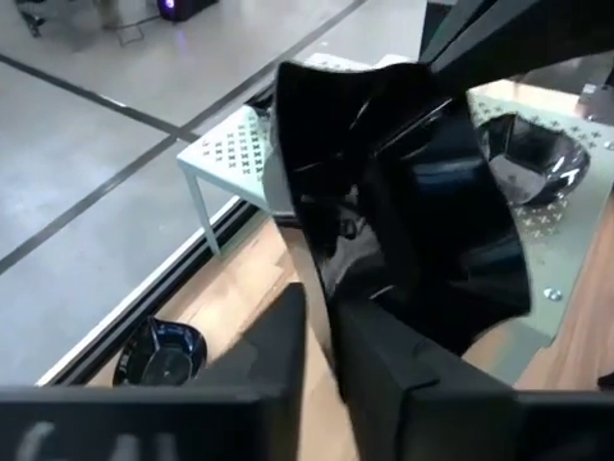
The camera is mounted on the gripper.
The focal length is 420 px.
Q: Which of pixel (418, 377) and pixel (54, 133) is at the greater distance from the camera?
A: Pixel (54, 133)
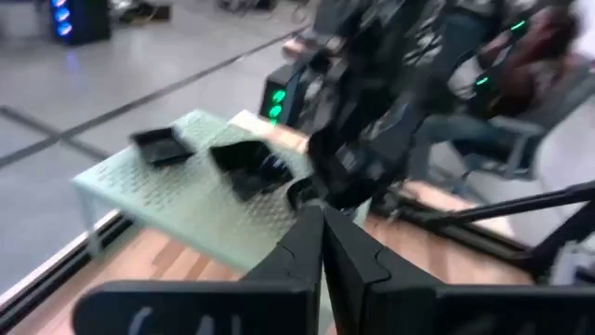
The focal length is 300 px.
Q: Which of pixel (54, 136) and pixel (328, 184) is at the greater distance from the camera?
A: Pixel (54, 136)
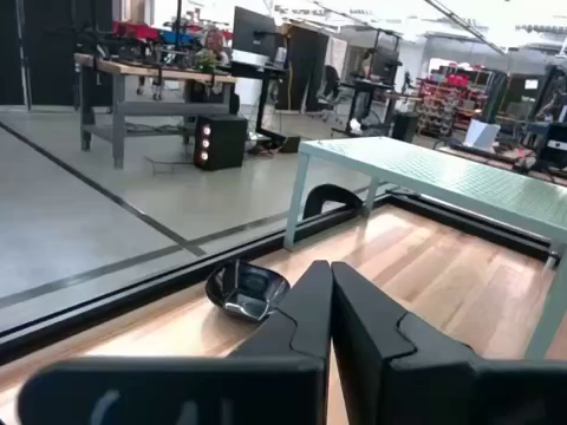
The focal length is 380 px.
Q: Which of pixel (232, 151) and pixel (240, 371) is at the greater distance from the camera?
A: Pixel (232, 151)
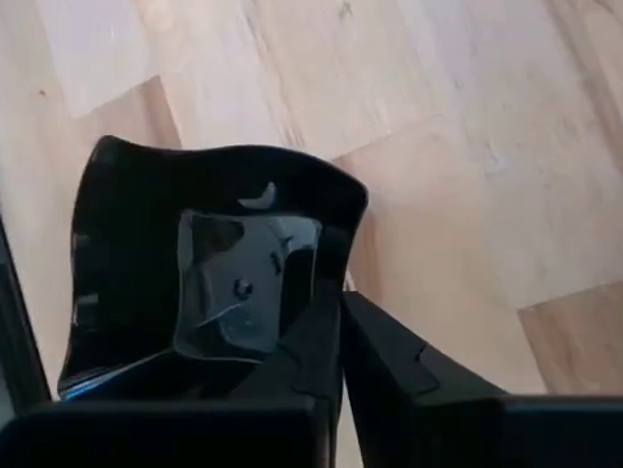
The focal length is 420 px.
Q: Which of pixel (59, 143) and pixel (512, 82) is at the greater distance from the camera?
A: Pixel (59, 143)
